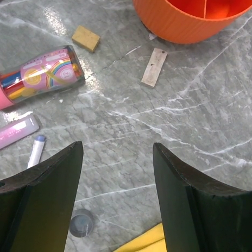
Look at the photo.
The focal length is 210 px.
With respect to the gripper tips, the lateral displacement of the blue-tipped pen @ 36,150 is 11.2 centimeters left.
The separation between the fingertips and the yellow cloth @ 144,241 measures 20.5 centimeters.
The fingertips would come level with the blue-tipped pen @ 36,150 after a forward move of 6.8 centimeters.
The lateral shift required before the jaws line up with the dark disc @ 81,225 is 5.3 centimeters left.
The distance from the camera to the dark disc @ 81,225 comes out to 28.8 centimeters.
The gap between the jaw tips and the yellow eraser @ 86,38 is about 19.4 centimeters.
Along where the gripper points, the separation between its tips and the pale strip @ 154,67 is 16.7 centimeters.
